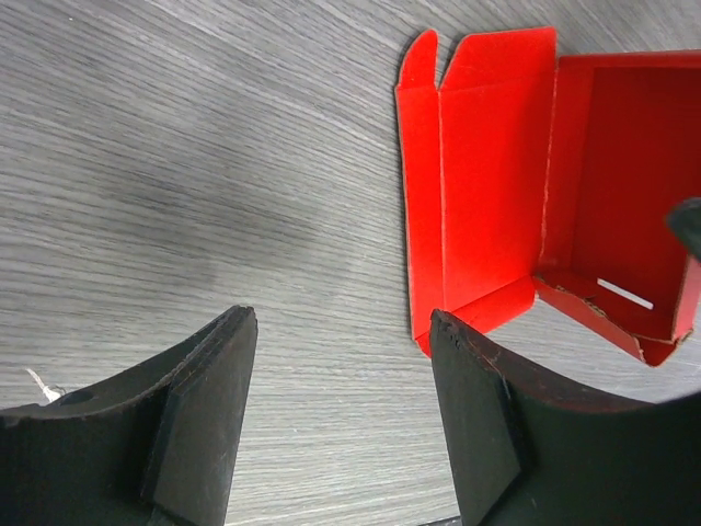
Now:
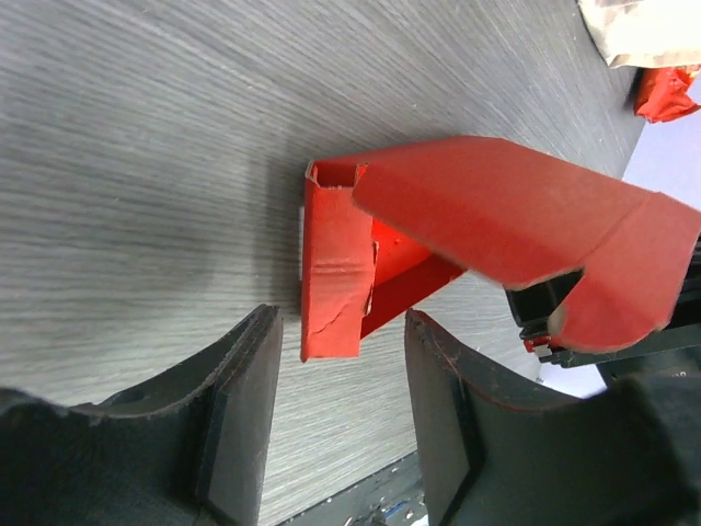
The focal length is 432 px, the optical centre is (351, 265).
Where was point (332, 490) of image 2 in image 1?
[429, 517]
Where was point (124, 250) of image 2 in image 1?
[282, 271]
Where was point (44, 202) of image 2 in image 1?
[238, 233]
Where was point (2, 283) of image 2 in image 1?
[207, 287]
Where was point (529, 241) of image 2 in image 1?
moved
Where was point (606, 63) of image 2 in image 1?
out of view
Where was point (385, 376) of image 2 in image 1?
hidden
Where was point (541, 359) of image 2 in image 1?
hidden
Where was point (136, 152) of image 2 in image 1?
[299, 200]
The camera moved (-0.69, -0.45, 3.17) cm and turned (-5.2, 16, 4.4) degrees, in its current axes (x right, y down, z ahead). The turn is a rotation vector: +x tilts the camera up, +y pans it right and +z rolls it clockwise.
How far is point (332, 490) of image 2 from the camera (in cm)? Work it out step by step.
In image 1: (429, 517)
Lens distortion: small
With the camera's turn undone = (429, 517) rotated by (5.2, -16, -4.4) degrees = (323, 462)
Parallax in y = 462 - 490 = -28 px
Pixels from centre = 462 - 265 = 197 px
Depth = (focal length · move down - pixels from centre · move ahead) / parallax = (432 · (-0.45) - 197 · 3.17) / (-28) = (-194.4 - 624.49) / (-28) = -818.89 / (-28) = 29.2 cm
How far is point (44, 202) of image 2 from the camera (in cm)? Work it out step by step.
In image 1: (238, 233)
Lens distortion: small
With the camera's turn undone = (238, 233) rotated by (5.2, -16, -4.4) degrees = (89, 201)
Parallax in x = 89 - 44 = 45 px
Pixels from centre = 89 - 351 = -262 px
Depth = (focal length · move right - pixels from centre · move ahead) / parallax = (432 · (-0.69) - (-262) · 3.17) / 45 = (-298.08 - (-830.54)) / 45 = 532.46 / 45 = 11.8 cm
